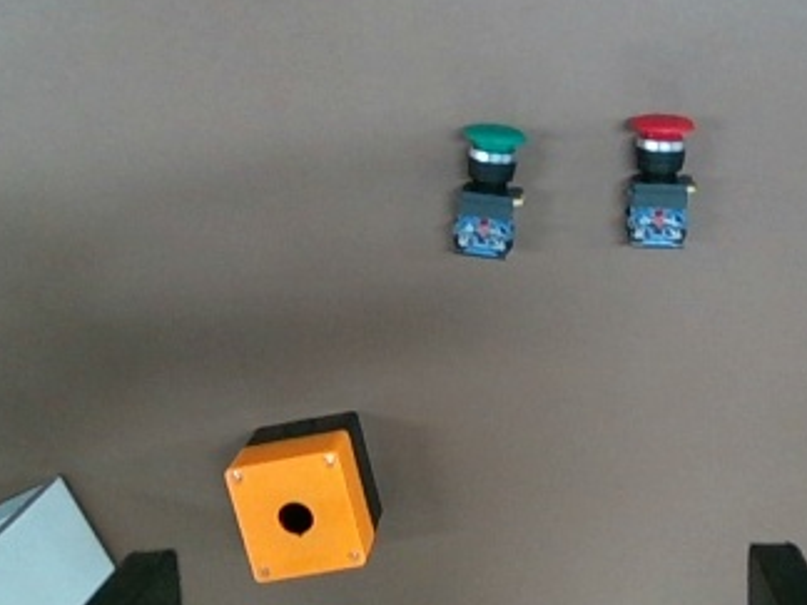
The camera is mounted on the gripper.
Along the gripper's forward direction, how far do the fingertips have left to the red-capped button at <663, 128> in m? About 0.420 m
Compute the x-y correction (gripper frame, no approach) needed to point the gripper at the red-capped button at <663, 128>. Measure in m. Right: 0.095 m; up: 0.062 m
